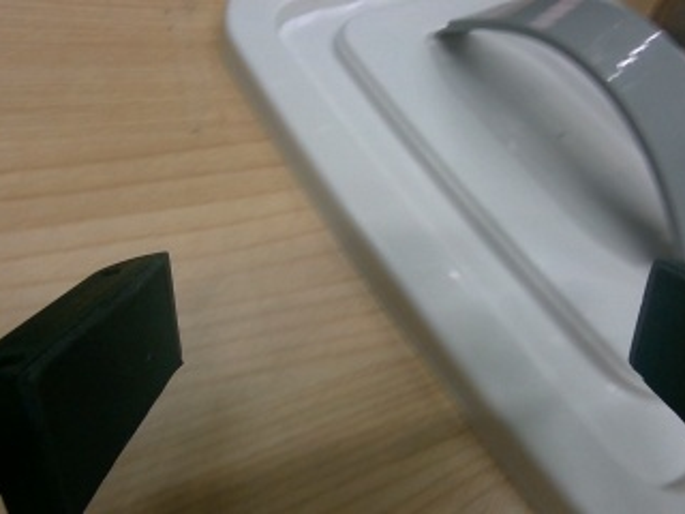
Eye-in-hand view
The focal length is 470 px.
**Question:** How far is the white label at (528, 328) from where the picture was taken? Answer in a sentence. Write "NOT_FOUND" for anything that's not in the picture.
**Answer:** NOT_FOUND

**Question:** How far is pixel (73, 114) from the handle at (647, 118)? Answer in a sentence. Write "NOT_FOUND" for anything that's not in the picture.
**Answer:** The handle at (647, 118) lies at a distance from pixel (73, 114) of about 17.8cm.

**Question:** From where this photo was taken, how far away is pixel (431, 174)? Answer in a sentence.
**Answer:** The range from the camera to pixel (431, 174) is 15.9cm.

